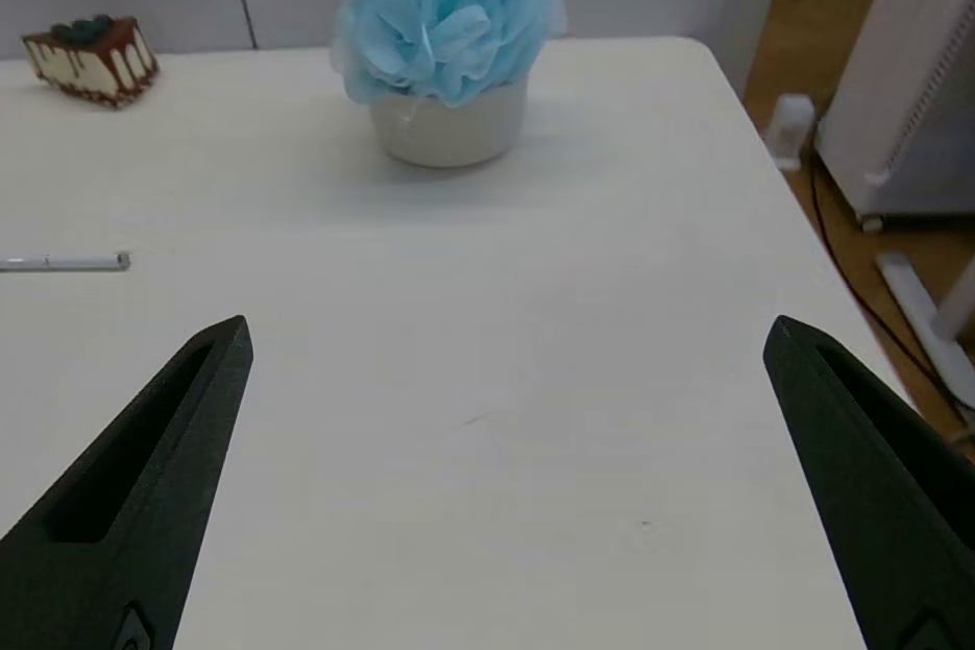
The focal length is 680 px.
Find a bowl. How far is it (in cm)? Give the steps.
Location: (448, 131)
Opposite edges: (375, 136), (523, 120)
Size in pixels = sqrt((523 - 375)^2 + (136 - 120)^2) = 149 px
Actual size ≈ 10.0 cm
Depth = focal length * actual size / size in pixels = 680 * 10.0 / 149 = 45.6 cm
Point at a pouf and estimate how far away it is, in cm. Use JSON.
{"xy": [442, 38], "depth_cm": 36.9}
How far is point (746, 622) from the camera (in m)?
0.250
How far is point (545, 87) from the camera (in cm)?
55.3
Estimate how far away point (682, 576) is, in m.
0.264
